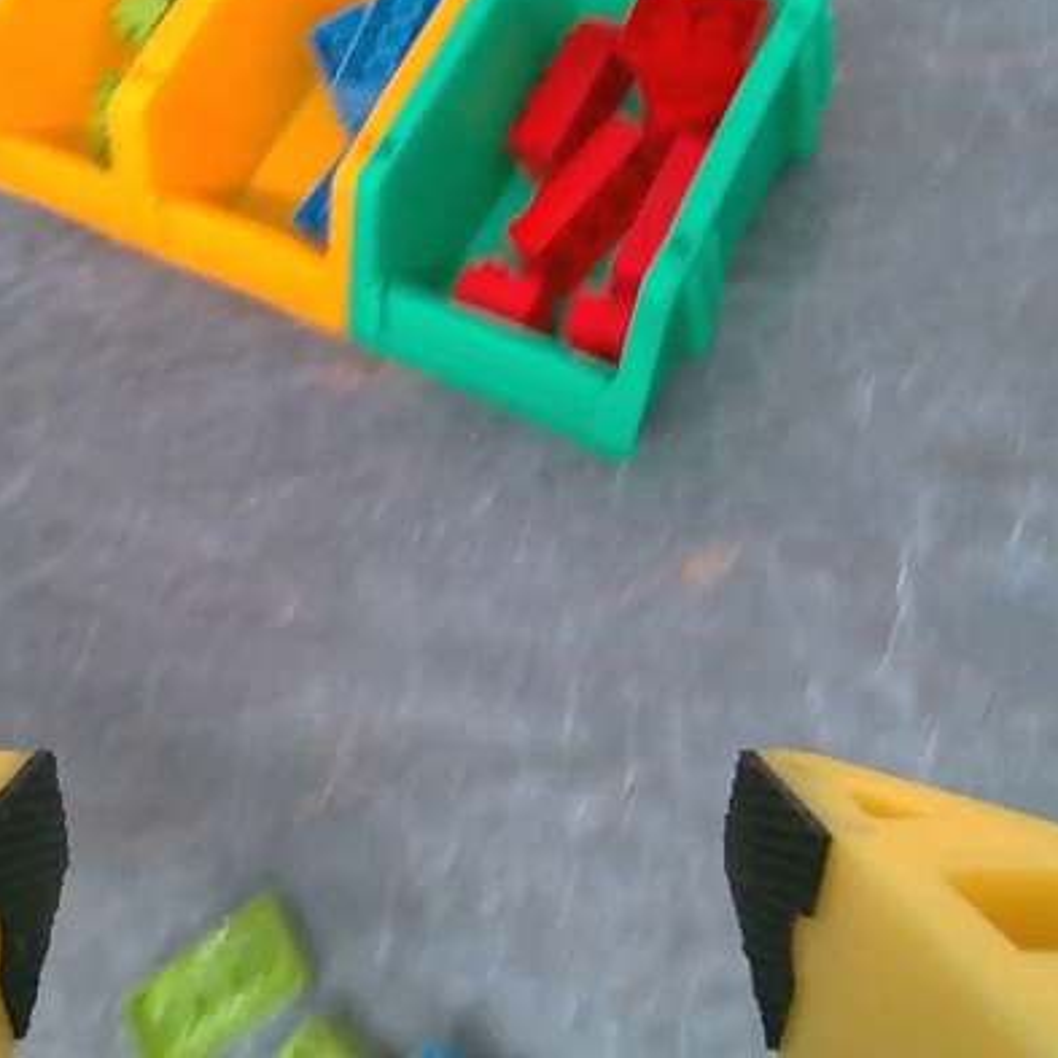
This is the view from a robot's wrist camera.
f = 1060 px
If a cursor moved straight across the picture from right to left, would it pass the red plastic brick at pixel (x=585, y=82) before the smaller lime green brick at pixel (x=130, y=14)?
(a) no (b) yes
(b) yes

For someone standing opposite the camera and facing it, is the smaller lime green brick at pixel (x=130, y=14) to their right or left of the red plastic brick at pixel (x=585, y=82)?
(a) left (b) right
(b) right

